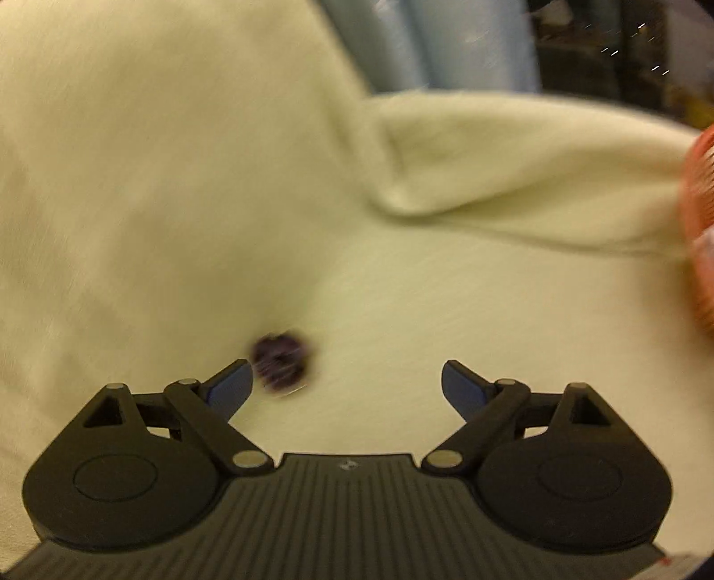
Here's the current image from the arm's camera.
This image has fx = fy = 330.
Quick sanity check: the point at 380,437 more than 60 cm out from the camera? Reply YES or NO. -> NO
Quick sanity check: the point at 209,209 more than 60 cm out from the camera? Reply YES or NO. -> NO
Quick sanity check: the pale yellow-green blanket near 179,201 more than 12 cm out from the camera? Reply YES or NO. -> YES
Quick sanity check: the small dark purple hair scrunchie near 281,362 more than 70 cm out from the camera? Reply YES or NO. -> NO
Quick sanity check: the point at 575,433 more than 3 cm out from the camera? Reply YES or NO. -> YES
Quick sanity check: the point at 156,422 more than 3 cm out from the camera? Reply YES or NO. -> YES
